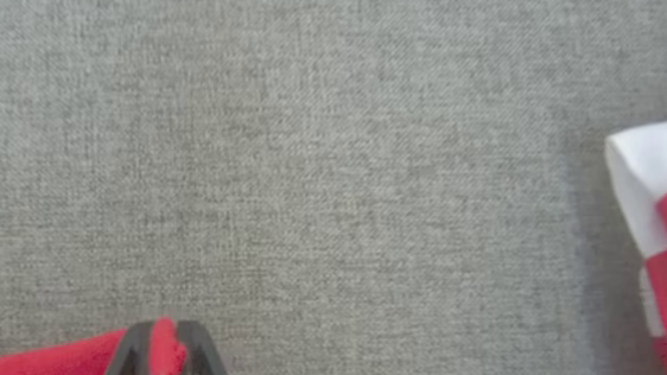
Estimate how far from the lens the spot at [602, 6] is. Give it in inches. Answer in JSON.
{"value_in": 6.3}
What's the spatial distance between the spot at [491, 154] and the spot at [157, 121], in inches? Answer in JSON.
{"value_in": 2.9}
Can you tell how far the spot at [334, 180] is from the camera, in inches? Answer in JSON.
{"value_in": 5.1}
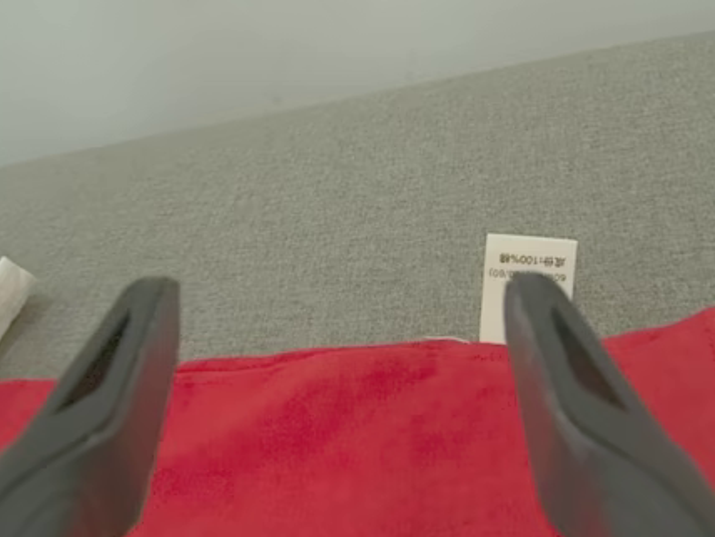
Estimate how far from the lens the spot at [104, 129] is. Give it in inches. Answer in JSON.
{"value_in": 24.9}
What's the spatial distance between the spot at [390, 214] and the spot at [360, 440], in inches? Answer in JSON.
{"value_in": 4.3}
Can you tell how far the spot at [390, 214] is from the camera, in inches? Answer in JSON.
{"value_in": 12.5}
